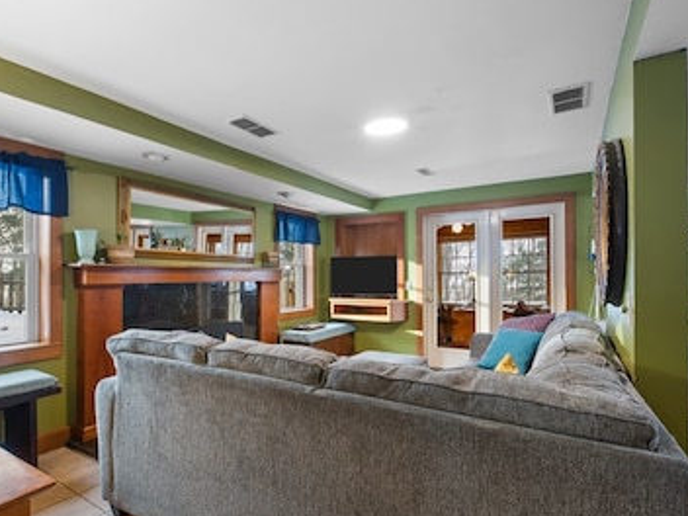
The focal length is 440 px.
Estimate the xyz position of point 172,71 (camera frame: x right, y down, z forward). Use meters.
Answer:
(-0.94, -0.97, 2.29)

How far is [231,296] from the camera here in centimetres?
430

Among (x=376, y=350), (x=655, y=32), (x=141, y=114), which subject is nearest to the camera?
(x=655, y=32)

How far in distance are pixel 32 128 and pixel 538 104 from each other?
10.2ft

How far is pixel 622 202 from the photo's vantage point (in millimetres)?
2181

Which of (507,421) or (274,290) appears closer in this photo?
(507,421)

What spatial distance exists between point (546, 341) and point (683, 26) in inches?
65.2

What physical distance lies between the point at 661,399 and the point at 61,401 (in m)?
3.42

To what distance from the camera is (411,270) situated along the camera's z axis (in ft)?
18.8

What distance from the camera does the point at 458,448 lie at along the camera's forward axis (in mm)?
1170

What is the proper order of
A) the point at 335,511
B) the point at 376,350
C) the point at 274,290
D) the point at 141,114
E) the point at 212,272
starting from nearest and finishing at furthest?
the point at 335,511 < the point at 141,114 < the point at 212,272 < the point at 274,290 < the point at 376,350

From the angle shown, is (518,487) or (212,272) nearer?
(518,487)

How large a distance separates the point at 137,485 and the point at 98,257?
182cm

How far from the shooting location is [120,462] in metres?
1.83

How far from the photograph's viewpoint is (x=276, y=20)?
1957 millimetres

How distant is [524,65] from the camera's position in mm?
2542

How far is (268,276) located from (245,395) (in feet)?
10.9

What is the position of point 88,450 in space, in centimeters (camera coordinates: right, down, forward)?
(-179, 135, 266)

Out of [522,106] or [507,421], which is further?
[522,106]

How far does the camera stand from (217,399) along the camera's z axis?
155 cm

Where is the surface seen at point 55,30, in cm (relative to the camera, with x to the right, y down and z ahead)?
(-130, -100, 184)

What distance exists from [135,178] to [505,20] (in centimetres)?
274

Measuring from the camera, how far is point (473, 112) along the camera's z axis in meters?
3.14
